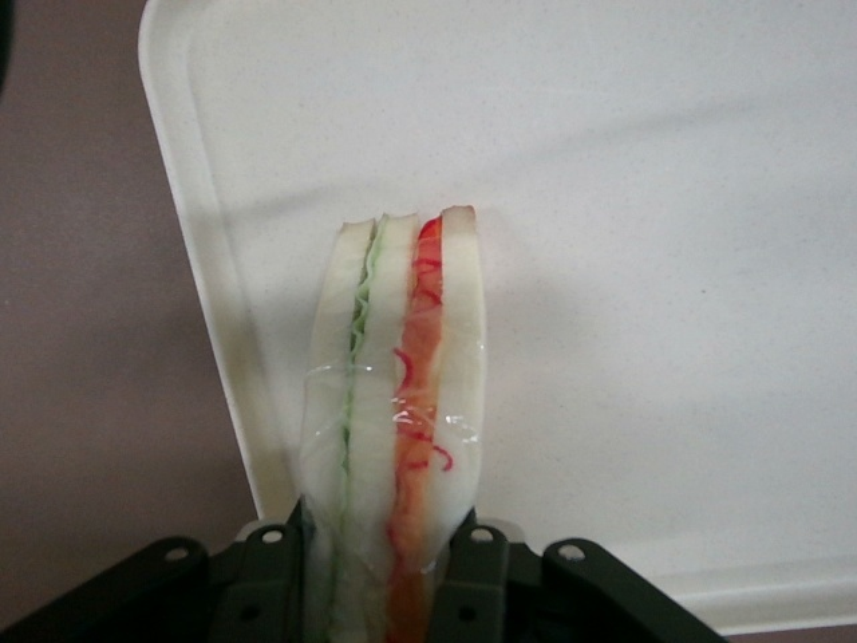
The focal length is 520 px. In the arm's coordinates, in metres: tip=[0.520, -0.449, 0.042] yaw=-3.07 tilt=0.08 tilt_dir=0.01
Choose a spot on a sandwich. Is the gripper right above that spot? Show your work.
Sandwich: at (395, 415)
Where the gripper would land: (393, 494)
Offset right in the picture ≈ 0.007 m
Offset up in the picture ≈ 0.037 m
Picture right, in the arm's axes = (cos(yaw), sin(yaw)) = (cos(-3.07), sin(-3.07)) = (-0.997, -0.072)
Picture up, in the arm's axes = (-sin(yaw), cos(yaw)) = (0.072, -0.997)
Move = offset right × picture right + offset up × picture up = 0.007 × (-0.997, -0.072) + 0.037 × (0.072, -0.997) = (-0.004, -0.037) m
New position = tip + move = (0.520, -0.449) + (-0.004, -0.037) = (0.516, -0.486) m
Distance to move = √((-0.004)² + (-0.037)²) = 0.037 m
Lined up (within 0.02 m)? 0.037 ≥ 0.02, so no
